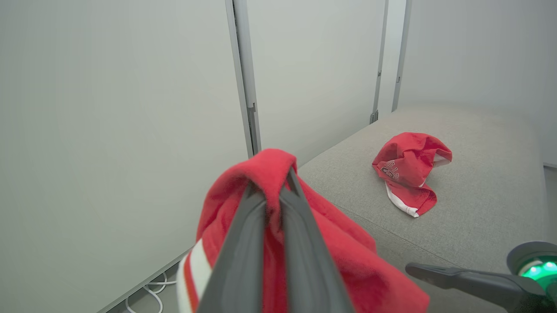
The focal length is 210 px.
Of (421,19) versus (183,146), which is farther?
(421,19)

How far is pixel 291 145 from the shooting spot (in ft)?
3.315

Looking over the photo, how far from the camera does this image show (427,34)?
1155mm

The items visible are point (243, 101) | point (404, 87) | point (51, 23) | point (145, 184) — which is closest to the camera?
point (51, 23)

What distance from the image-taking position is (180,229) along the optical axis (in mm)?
692

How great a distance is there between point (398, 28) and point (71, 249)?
1738mm

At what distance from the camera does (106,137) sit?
1.609ft

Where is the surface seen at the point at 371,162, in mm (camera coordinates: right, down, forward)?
(260, 36, 595)

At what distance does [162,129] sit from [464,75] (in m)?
1.441

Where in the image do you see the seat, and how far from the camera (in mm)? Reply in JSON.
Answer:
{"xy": [478, 195], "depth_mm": 441}

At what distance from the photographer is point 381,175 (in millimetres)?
507

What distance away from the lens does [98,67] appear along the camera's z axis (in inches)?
17.68

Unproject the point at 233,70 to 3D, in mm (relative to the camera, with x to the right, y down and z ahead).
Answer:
(-149, -261, 695)

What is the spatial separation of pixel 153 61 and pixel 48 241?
48.4 centimetres

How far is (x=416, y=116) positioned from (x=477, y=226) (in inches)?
26.35

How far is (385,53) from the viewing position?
1357 millimetres

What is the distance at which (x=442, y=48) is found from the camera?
1.126 meters

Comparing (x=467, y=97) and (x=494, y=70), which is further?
(x=467, y=97)
